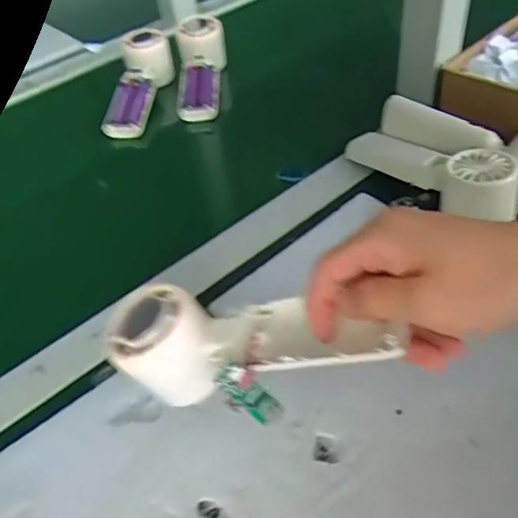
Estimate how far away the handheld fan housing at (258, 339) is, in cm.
30.1
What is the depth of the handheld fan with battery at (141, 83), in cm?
64.2
